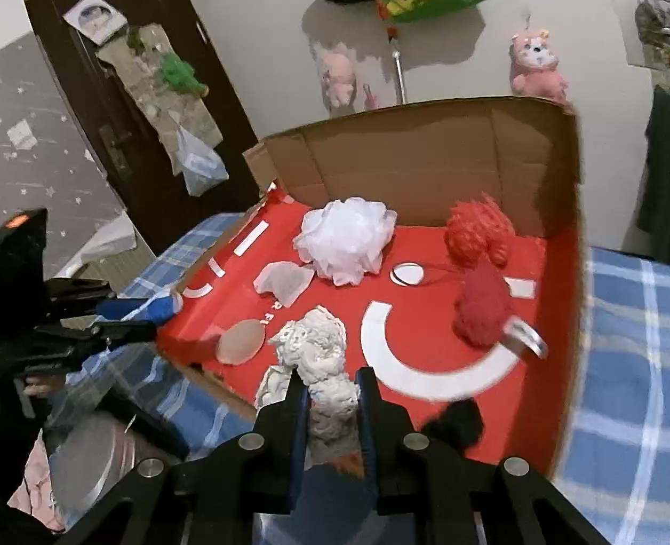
(1) Give an estimate of the distance between the open cardboard box at 419,151 and the dark door at 136,87. Reply in plain English.
Solution: It comes to 139.8 centimeters.
(2) Give an estimate of the distance between the spot at pixel 235,377 and the white fluffy wad at 322,359. Reply in plain English.
Solution: It comes to 20.1 centimeters.
(3) Give an estimate of the distance between the spot at pixel 534,398 and the spot at pixel 257,266. Reply in plain English.
Solution: It comes to 31.0 centimeters.
(4) Give an estimate of the distance between the spot at pixel 482,53 and the spot at pixel 358,394. Reply in plain English.
Solution: It comes to 117.0 centimeters.
(5) Give an estimate of the distance between the spot at pixel 497,183 and the spot at pixel 298,16. Reply in plain English.
Solution: It comes to 128.4 centimeters.
